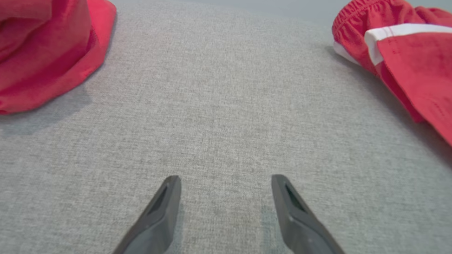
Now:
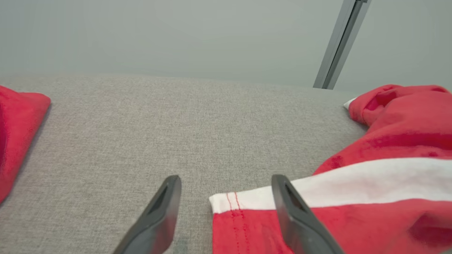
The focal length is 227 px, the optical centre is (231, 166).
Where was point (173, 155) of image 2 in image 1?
[231, 52]
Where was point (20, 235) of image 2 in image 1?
[120, 87]
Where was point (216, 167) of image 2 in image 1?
[267, 63]
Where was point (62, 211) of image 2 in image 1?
[148, 76]
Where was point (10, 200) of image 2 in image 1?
[105, 67]
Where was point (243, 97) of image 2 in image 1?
[286, 22]
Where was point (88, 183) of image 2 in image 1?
[165, 62]
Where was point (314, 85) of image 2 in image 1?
hidden
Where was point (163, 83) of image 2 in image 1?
[210, 6]
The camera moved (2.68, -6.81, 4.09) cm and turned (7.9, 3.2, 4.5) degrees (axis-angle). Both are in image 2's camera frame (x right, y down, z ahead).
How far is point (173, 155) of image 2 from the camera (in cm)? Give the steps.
In image 1: (231, 52)
Lens distortion: small
Corrected for the turn = (231, 52) rotated by (-7.9, -3.2, -4.5) degrees = (211, 89)
Parallax in y = 89 - 155 = -66 px
Pixels from centre = 89 - 166 = -77 px
Depth = (focal length * move down - pixels from centre * move ahead) / parallax = (227 * (-6.81) - (-77) * 4.09) / (-66) = (-1545.87 - (-314.93)) / (-66) = -1230.94 / (-66) = 18.7 cm
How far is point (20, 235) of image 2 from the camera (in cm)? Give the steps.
In image 1: (120, 87)
Lens distortion: too large to triangulate
Depth ~ 12.5 cm
